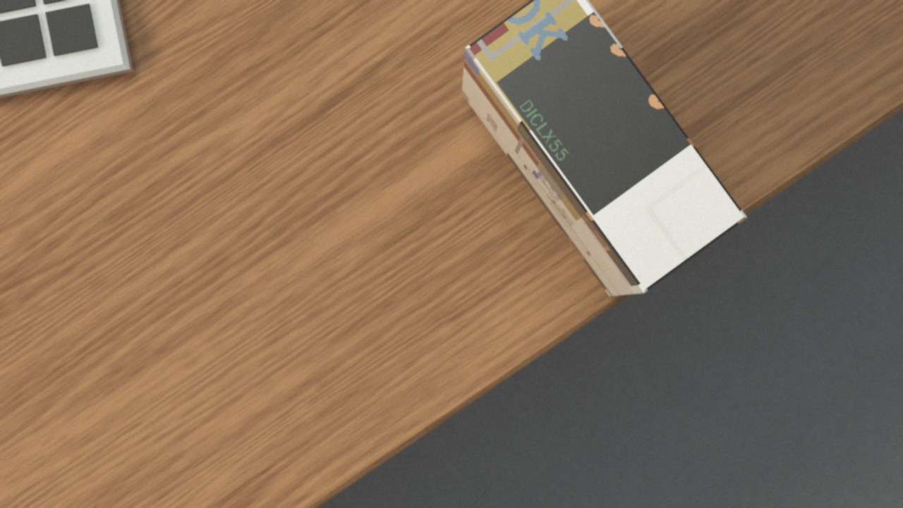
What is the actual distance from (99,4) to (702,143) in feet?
0.74

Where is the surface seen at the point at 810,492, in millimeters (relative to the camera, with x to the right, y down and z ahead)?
(239, 159, 1799)

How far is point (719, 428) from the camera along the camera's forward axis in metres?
1.80

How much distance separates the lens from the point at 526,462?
1.80m

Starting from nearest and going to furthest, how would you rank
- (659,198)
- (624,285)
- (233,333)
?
(659,198)
(624,285)
(233,333)

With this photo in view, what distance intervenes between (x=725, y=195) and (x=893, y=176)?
101.3 centimetres

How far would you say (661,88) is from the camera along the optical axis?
987 mm

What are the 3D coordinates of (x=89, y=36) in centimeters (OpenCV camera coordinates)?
(-13.0, -7.8, 96.9)

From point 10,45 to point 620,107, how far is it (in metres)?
0.26

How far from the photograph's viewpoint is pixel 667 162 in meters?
0.81

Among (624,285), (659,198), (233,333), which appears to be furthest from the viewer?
(233,333)

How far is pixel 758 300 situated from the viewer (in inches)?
70.93

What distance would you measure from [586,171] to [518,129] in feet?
0.12

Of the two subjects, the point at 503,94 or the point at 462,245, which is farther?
the point at 462,245

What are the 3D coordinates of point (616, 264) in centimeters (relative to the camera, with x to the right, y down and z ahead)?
(5.1, 0.3, 84.1)

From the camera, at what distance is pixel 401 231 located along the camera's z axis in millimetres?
985

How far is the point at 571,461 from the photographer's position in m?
1.80

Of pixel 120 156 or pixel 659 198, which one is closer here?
pixel 659 198

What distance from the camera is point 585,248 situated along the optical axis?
930 millimetres

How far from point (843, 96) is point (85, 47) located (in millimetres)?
276

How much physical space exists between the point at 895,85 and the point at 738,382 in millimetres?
827

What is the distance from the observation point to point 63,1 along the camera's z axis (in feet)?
3.19
